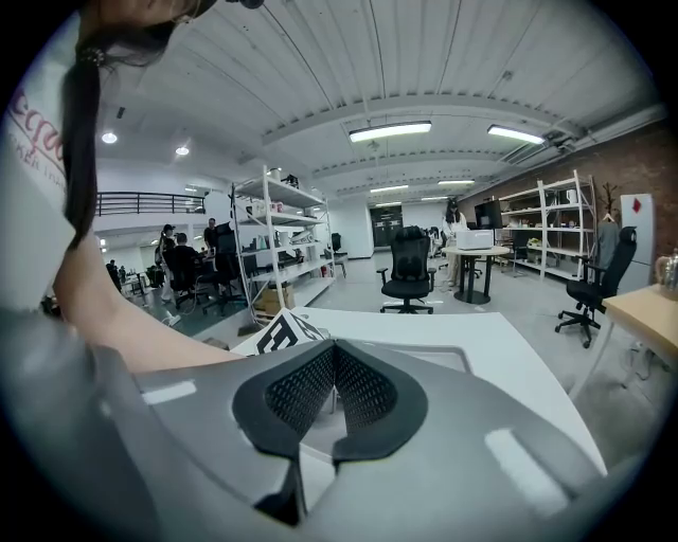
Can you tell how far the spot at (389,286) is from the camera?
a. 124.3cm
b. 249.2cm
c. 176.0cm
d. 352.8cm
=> c
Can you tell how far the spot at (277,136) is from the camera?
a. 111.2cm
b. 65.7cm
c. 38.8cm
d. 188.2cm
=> d
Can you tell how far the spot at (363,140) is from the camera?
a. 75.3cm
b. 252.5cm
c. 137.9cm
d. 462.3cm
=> b
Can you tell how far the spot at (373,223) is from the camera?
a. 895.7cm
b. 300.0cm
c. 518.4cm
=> c
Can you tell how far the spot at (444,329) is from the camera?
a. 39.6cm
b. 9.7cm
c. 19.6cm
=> a
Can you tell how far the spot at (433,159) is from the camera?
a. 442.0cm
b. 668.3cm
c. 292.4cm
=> c
